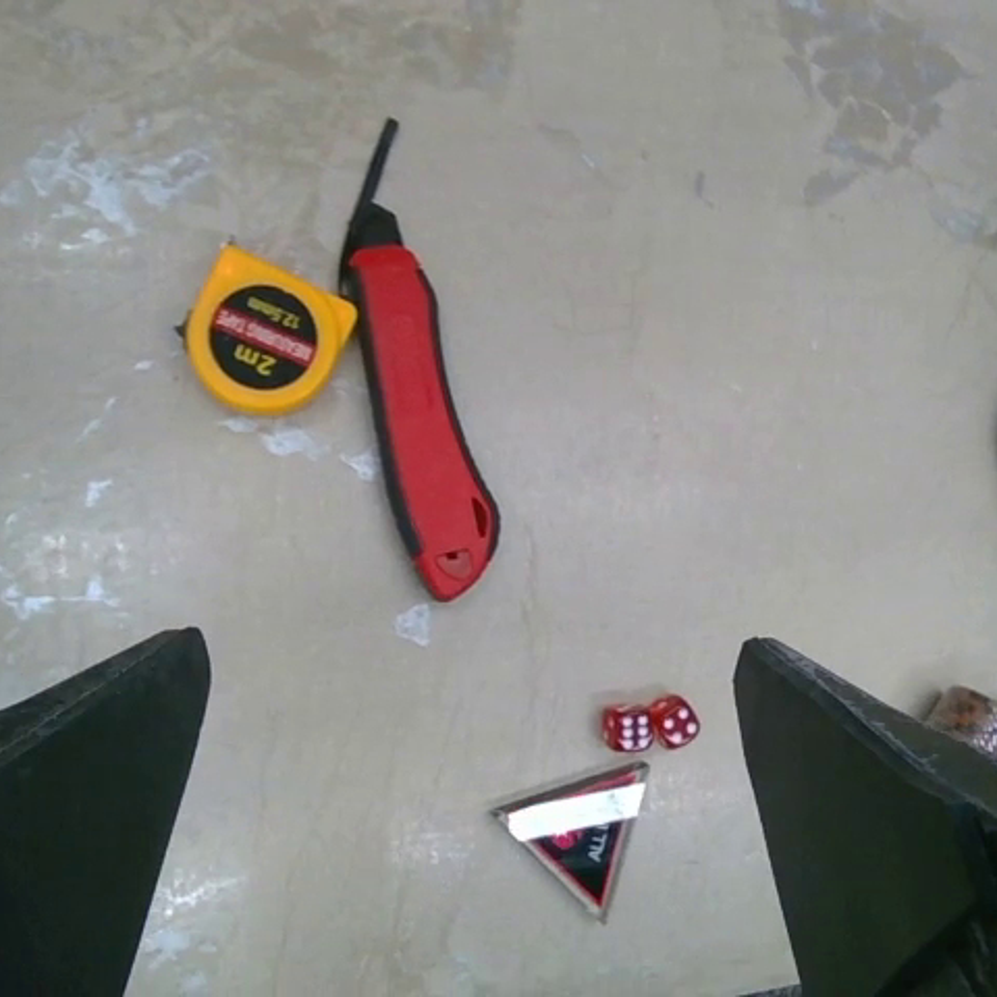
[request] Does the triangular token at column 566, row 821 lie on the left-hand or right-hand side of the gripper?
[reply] right
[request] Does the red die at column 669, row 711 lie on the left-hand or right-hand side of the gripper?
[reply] right
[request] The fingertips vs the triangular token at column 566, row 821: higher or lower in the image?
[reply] higher
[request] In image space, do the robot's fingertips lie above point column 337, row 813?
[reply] yes
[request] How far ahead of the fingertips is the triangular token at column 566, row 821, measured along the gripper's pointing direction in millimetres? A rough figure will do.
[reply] 73
